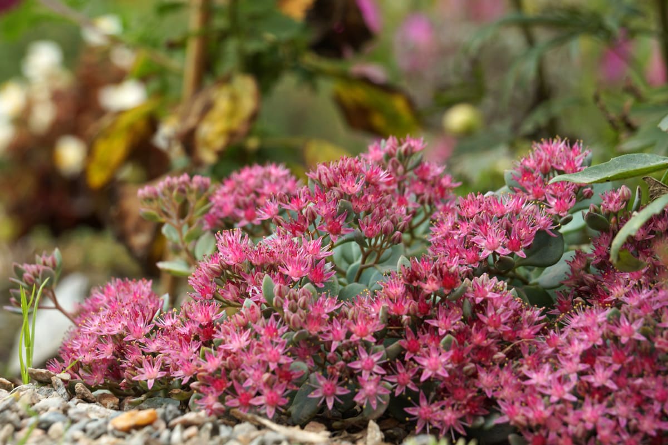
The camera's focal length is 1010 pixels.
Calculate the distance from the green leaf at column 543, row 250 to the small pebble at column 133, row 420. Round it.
Around 16 centimetres.
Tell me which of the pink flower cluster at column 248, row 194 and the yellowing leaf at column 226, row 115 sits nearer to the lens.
The pink flower cluster.
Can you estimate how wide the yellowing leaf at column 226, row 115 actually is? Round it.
Around 3 centimetres.
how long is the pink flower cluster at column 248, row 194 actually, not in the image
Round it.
Around 4 centimetres.
